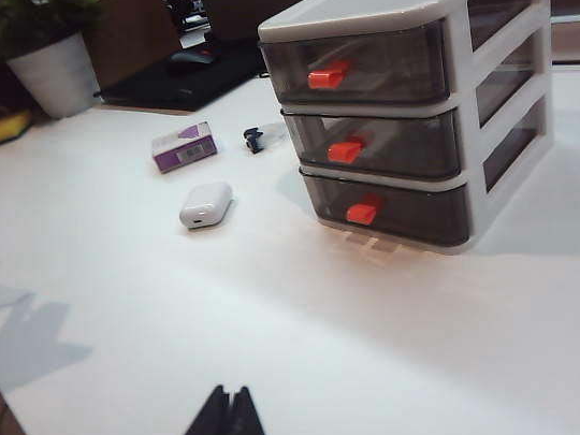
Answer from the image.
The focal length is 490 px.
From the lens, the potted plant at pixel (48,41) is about 912 mm away.
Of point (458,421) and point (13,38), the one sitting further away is point (13,38).
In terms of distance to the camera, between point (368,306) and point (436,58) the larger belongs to point (368,306).
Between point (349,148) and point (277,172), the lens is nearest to point (349,148).
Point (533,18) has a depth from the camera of 322 mm.
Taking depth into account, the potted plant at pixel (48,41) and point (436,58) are 880 mm apart.
